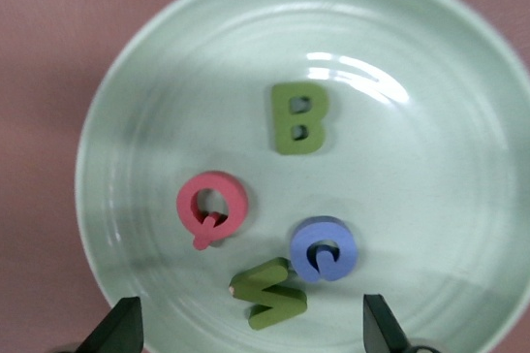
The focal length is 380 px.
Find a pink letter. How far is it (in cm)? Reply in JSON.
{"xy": [211, 227], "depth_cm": 17.7}
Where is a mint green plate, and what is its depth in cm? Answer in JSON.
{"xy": [435, 164], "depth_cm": 16.6}
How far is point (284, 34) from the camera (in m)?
0.16
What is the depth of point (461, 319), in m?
0.17
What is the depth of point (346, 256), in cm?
17.4
